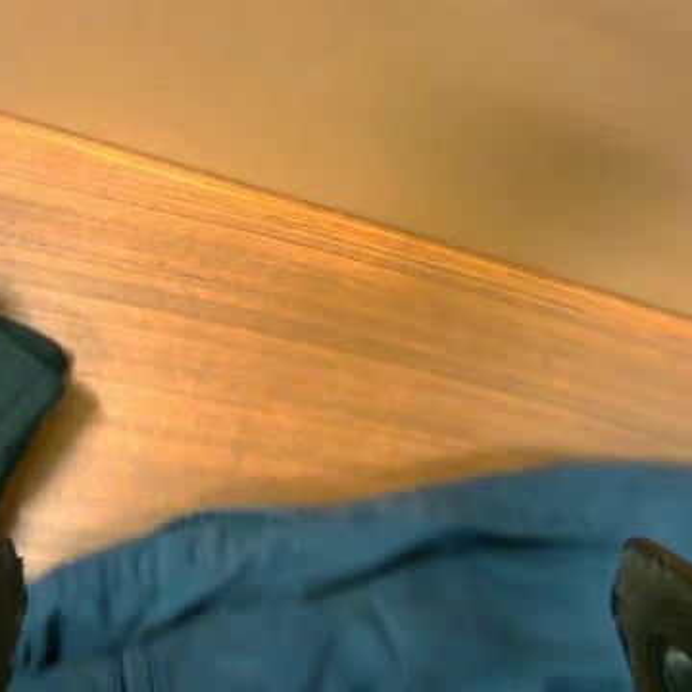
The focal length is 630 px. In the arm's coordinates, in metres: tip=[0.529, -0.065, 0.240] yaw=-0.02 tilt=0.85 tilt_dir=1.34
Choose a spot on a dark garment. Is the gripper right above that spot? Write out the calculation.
Dark garment: pixel (423, 589)
Going straight down, the gripper lands at: (215, 581)
Offset right in the image ≈ 0.098 m
Offset up in the image ≈ -0.003 m
Image right, in the arm's axes = (cos(yaw), sin(yaw)) = (cos(-0.02), sin(-0.02)) = (1.000, -0.020)
Image up, in the arm's axes = (-sin(yaw), cos(yaw)) = (0.020, 1.000)
Move = offset right * image right + offset up * image up = 0.098 * (1.000, -0.020) + (-0.003) * (0.020, 1.000) = (0.098, -0.005) m
Target = tip + move = (0.529, -0.065) + (0.098, -0.005) = (0.627, -0.070) m
Distance to move = sqrt(0.098^2 + (-0.005)^2) = 0.098 m
Lined up (within 0.02 m)? 0.098 >= 0.02, so no
